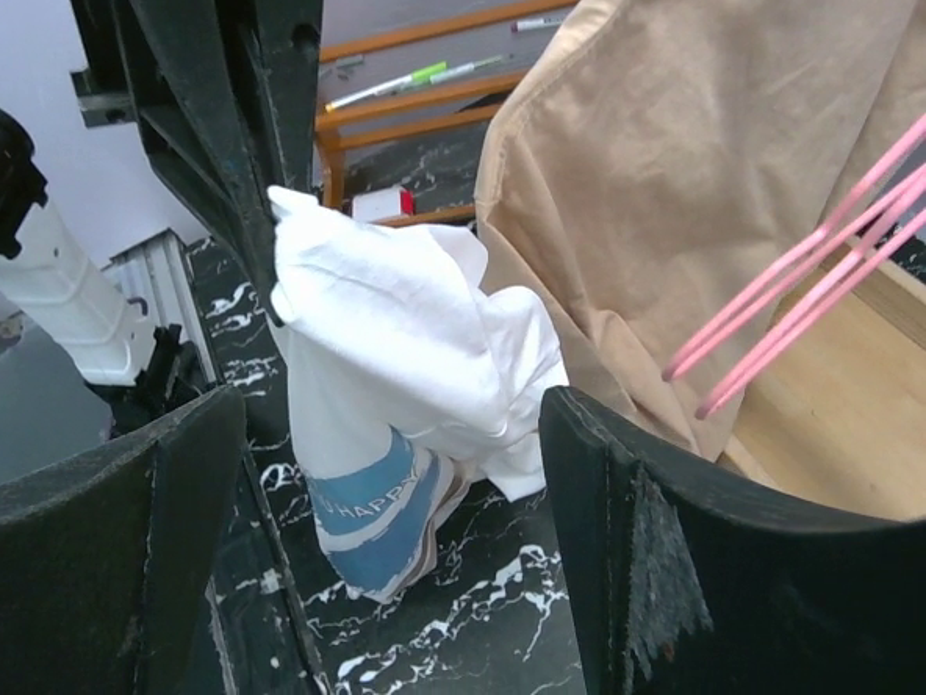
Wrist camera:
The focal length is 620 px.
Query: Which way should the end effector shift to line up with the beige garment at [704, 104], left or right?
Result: Right.
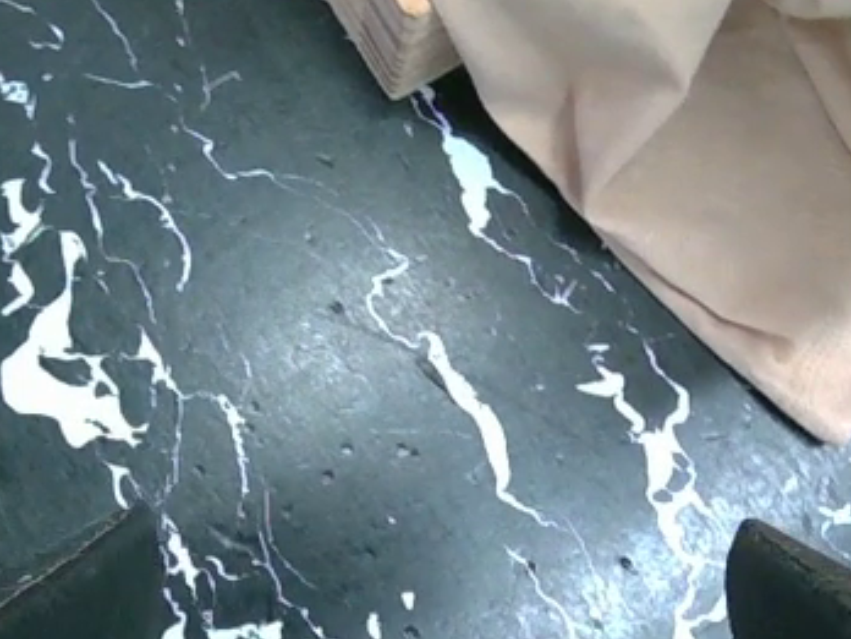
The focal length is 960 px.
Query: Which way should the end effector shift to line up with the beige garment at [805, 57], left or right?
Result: Right.
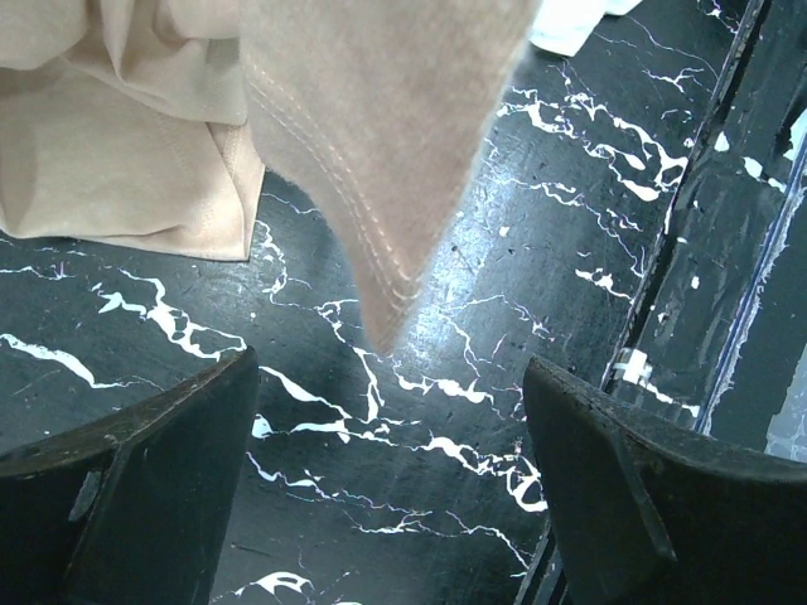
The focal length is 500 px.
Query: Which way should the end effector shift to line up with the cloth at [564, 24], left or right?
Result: Right.
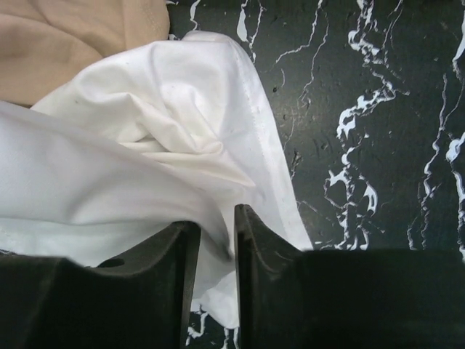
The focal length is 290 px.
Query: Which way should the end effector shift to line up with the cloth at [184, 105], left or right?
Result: Left.
